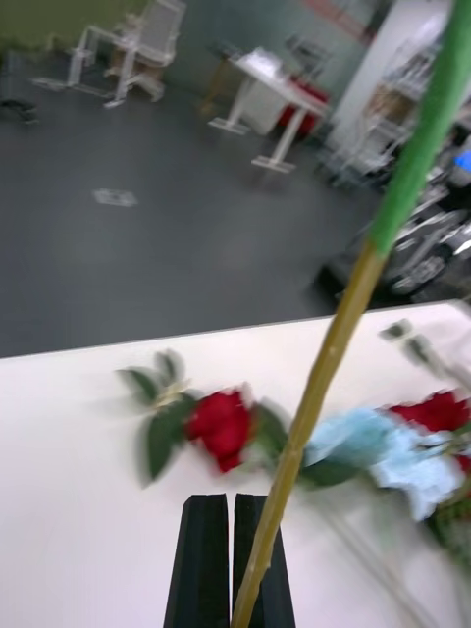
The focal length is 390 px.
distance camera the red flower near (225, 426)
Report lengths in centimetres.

Somewhere near 39 cm.

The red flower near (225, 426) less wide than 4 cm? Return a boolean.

false

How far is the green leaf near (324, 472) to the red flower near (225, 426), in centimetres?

Close to 13 cm.

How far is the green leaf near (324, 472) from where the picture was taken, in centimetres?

Roughly 43 cm from the viewpoint.

